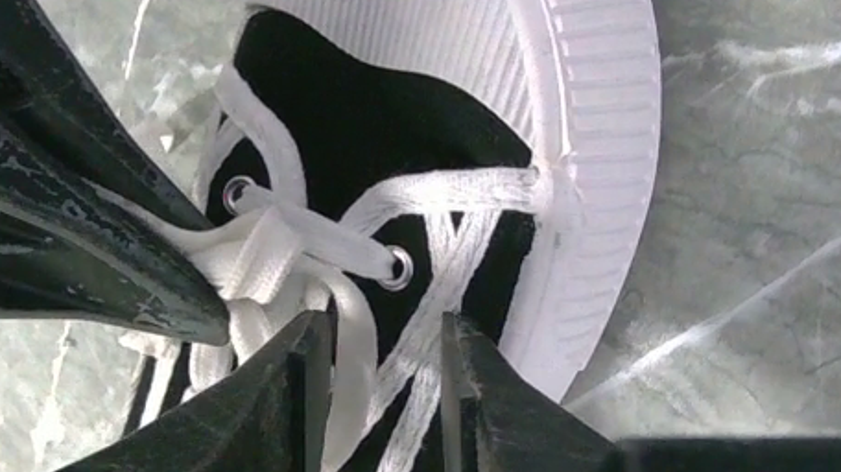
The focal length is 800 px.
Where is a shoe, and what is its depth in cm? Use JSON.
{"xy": [430, 163], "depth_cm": 14.8}
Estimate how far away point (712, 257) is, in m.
0.16
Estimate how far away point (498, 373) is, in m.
0.11
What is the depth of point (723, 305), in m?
0.16
